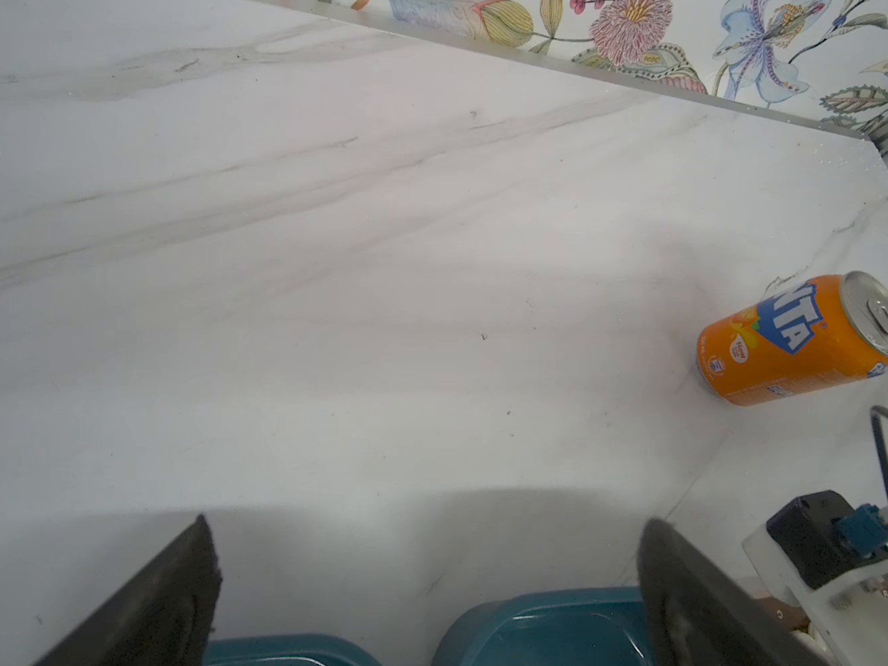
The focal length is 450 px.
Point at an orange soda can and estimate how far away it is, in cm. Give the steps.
Position in the image: (826, 334)
Edge pixels: (792, 289), (814, 389)
Size in the image = √((814 − 792)² + (389 − 289)²) = 102 px
Real size ≈ 6.5 cm
Depth = focal length × real size / size in the image = 450 × 6.5 / 102 = 28.7 cm
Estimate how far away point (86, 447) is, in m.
0.235
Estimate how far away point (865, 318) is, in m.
0.274
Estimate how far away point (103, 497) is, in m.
0.229
